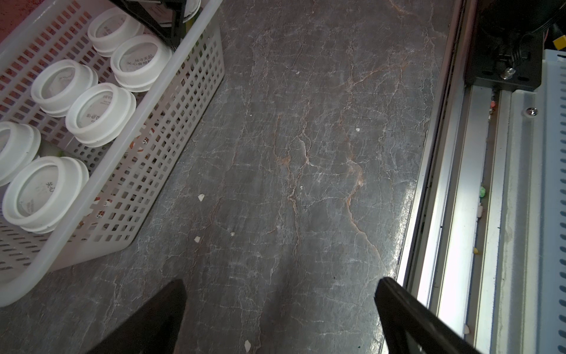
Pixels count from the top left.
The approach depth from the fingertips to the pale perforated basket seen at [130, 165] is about 0.111 m.
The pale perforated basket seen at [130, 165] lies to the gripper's left.
